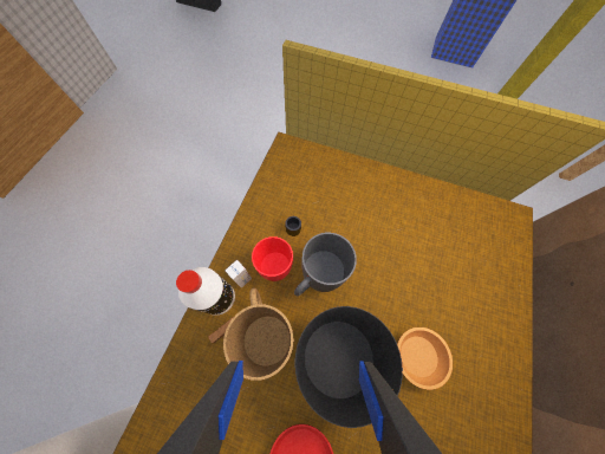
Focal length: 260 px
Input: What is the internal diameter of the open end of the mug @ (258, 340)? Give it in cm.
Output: 8.7
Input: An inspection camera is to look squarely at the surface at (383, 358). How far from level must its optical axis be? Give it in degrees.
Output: 12
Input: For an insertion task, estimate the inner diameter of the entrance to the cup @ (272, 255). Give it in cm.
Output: 6.6
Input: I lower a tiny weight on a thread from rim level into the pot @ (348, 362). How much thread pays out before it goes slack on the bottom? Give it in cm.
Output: 9.0
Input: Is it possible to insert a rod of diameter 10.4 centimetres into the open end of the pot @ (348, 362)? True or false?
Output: True
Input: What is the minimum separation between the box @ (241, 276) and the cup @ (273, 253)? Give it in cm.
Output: 1.5
